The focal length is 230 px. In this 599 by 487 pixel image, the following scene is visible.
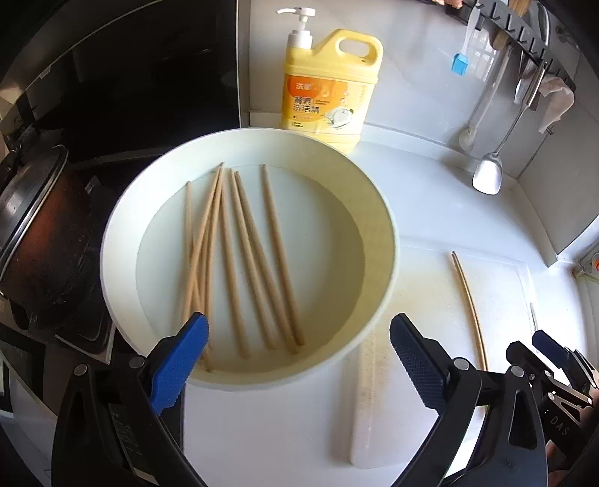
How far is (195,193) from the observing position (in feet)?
0.895

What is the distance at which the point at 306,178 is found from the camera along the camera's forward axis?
0.302 metres

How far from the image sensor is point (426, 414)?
0.557 ft

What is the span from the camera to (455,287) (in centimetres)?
25.1

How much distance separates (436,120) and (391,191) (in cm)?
22.6

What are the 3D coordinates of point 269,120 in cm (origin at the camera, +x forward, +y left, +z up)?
(38.8, 5.8, 25.1)

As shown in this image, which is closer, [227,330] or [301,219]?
[227,330]

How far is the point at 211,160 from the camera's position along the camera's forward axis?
27.9 cm

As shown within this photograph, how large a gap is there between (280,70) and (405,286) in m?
0.396

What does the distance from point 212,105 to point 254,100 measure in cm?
10.3

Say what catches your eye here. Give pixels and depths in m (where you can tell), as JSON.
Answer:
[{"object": "yellow dish soap bottle", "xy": [330, 86], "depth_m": 0.263}, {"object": "dark lidded pot", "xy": [34, 232]}]

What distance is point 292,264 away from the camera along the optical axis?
0.773 feet

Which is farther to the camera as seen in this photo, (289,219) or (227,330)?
(289,219)

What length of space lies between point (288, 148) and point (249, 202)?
0.090 metres

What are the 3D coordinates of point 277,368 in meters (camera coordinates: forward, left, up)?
(0.180, 0.019, -0.102)

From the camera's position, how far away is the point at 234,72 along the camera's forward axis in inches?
9.81

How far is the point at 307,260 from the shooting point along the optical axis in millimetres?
240

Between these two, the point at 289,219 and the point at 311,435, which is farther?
the point at 289,219
